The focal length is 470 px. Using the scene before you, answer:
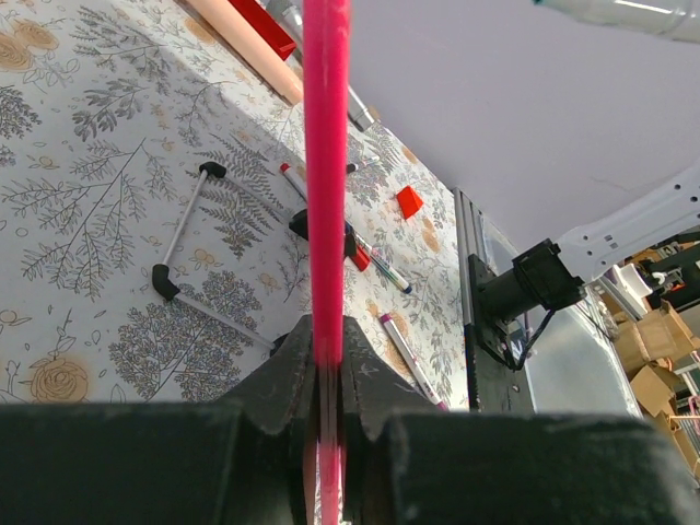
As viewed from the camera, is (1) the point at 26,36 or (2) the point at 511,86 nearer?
(1) the point at 26,36

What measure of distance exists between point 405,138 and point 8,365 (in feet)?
2.52

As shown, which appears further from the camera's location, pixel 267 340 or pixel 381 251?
pixel 381 251

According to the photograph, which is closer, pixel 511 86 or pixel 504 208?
pixel 511 86

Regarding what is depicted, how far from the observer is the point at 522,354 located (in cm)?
65.4

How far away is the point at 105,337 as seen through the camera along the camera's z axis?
0.26 meters

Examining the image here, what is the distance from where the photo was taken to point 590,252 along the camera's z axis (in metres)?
0.56

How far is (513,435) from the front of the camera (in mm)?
34

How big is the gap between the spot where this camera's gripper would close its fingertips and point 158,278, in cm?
20.1

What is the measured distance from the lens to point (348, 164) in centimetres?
62.5

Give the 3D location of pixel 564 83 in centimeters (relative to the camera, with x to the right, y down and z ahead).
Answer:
(35.8, -29.8, 79.4)

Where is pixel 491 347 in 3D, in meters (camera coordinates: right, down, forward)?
(0.182, 0.109, 0.610)

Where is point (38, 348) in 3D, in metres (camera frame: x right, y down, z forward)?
(-0.161, 0.044, 0.235)

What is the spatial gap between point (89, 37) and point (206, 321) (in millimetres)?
277

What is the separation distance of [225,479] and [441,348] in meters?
0.52

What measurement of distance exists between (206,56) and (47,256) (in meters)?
0.34

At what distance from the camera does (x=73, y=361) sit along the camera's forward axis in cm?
24.4

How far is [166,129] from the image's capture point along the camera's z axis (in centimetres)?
40.3

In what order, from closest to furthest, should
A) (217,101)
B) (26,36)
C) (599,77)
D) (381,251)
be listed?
(26,36), (217,101), (381,251), (599,77)

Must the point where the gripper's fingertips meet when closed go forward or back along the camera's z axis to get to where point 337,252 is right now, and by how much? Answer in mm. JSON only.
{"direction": "back", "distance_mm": 70}

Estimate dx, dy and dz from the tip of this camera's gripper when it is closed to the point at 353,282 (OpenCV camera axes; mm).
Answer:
(11, 0, 334)

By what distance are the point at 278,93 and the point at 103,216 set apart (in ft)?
1.15

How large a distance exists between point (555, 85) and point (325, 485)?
844 millimetres

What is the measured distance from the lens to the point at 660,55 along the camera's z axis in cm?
75.2

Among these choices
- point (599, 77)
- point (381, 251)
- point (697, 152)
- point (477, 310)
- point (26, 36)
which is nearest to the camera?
point (26, 36)

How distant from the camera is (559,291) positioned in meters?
0.60

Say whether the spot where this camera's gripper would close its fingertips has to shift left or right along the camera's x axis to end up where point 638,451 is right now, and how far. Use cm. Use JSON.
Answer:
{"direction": "right", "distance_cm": 2.8}
